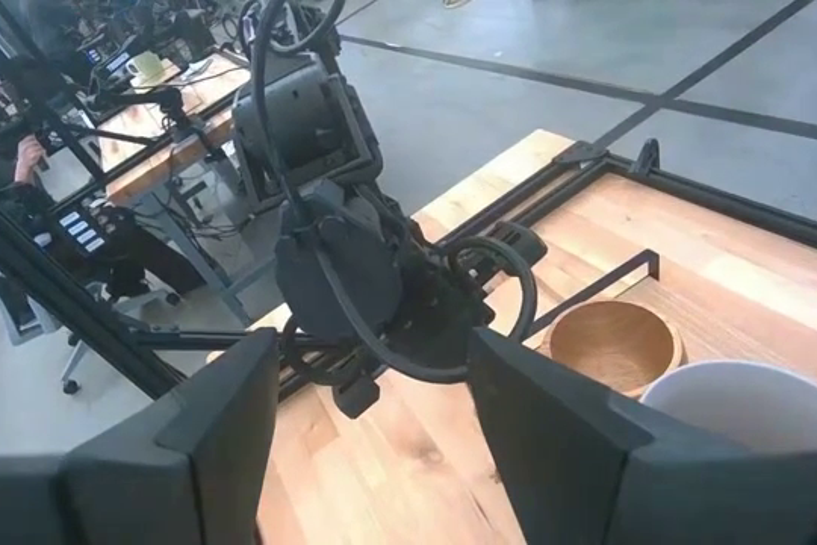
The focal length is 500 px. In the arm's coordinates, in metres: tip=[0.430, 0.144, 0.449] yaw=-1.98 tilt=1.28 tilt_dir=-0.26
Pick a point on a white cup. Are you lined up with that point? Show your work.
White cup: at (746, 400)
Going straight down, the gripper lands: below the picture
Gap right in the picture ≈ 0.136 m
Gap up in the picture ≈ 0.108 m
Picture right, in the arm's axes = (cos(yaw), sin(yaw)) = (cos(-1.98), sin(-1.98)) = (-0.398, -0.917)
Picture up, in the arm's axes = (-sin(yaw), cos(yaw)) = (0.917, -0.398)
Move = gap right * picture right + gap up * picture up = 0.136 * (-0.398, -0.917) + 0.108 * (0.917, -0.398) = (0.045, -0.168) m
New position = tip + move = (0.430, 0.144) + (0.045, -0.168) = (0.475, -0.024) m
Distance to move = sqrt(0.045^2 + (-0.168)^2) = 0.174 m
Lined up (within 0.02 m)? 0.174 >= 0.02, so no
